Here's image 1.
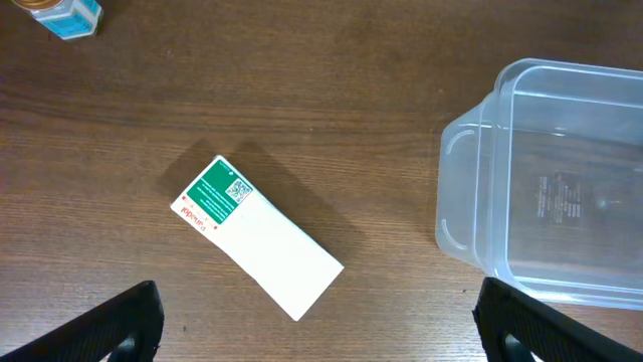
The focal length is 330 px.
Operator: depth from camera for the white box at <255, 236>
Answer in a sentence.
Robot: Looking through the camera, the white box at <255, 236> is about 9.0 inches away.
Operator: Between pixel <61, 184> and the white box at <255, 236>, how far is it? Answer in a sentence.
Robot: The direct distance between the white box at <255, 236> and pixel <61, 184> works out to 6.3 inches.
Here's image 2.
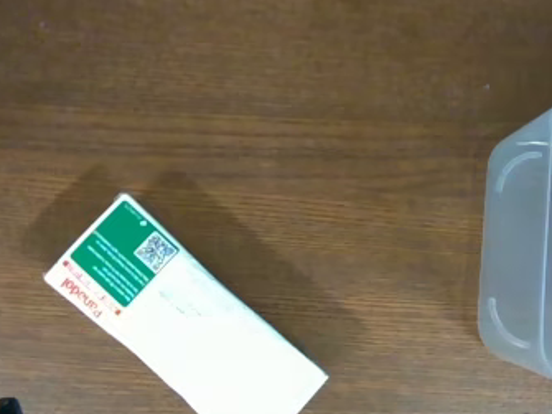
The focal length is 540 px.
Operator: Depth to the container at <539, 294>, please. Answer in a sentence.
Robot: From the lens, the container at <539, 294> is about 8.1 inches away.
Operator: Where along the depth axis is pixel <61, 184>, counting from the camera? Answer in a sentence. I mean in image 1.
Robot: The image puts pixel <61, 184> at a depth of 9.8 inches.
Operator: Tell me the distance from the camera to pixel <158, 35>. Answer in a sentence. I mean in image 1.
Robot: From where the picture was taken, pixel <158, 35> is about 10.4 inches away.
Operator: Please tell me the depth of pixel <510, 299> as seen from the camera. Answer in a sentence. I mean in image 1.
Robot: The depth of pixel <510, 299> is 3.1 inches.
